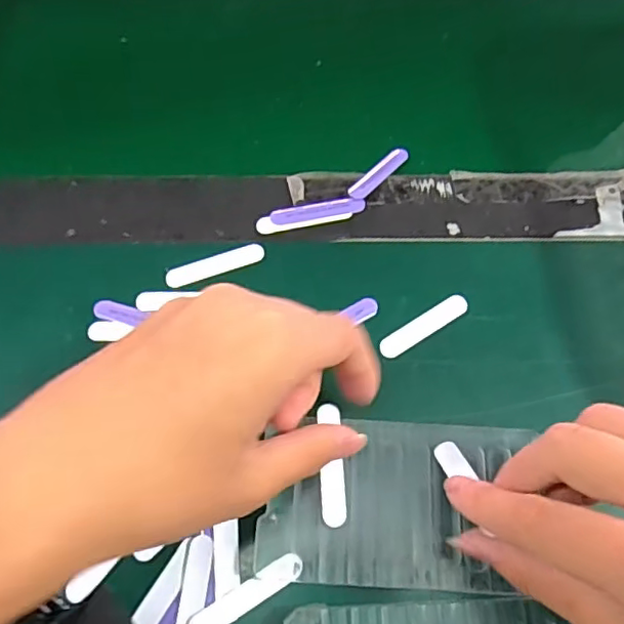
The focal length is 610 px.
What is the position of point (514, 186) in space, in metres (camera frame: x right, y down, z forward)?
(0.112, -0.069, 0.337)

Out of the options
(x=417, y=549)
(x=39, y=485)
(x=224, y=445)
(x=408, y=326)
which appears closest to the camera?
(x=39, y=485)

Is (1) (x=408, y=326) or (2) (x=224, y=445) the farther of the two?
(1) (x=408, y=326)

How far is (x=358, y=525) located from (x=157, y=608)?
0.291 feet

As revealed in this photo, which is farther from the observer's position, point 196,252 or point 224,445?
point 196,252

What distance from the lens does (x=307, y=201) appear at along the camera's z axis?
1.086 feet

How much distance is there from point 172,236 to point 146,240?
14 millimetres

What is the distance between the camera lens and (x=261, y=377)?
19.1 centimetres

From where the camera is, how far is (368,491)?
25.7 centimetres

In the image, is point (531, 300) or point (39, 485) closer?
point (39, 485)

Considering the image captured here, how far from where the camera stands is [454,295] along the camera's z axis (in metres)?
0.31

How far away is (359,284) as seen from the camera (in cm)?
31.3

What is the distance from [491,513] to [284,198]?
0.19 metres

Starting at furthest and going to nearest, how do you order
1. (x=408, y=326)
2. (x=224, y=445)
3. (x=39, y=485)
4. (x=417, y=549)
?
(x=408, y=326) > (x=417, y=549) > (x=224, y=445) > (x=39, y=485)

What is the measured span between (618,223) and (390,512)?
202mm

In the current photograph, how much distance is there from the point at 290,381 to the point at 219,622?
0.12m

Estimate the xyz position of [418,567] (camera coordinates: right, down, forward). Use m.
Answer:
(0.044, 0.104, 0.247)

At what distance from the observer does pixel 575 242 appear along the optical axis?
0.32 metres

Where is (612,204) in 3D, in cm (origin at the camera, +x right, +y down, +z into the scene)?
(16.5, -5.9, 33.3)

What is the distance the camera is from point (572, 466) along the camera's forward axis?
19.7cm

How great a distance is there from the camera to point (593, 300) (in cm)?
30.9

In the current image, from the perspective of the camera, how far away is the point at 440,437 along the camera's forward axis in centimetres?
26.7

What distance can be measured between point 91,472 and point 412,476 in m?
0.14
